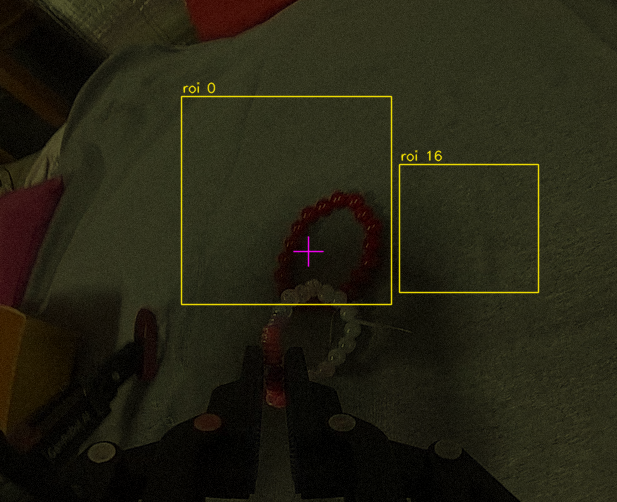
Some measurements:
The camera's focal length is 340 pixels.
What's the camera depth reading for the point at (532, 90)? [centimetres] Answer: 16.7
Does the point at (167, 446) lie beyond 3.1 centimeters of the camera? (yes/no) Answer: yes
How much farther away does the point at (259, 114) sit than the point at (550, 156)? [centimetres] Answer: 14.3
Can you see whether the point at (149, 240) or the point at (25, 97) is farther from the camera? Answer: point at (25, 97)
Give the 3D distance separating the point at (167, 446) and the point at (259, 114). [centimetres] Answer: 28.2
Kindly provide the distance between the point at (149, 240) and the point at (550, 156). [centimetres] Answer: 30.8
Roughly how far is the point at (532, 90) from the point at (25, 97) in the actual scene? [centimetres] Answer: 107.9
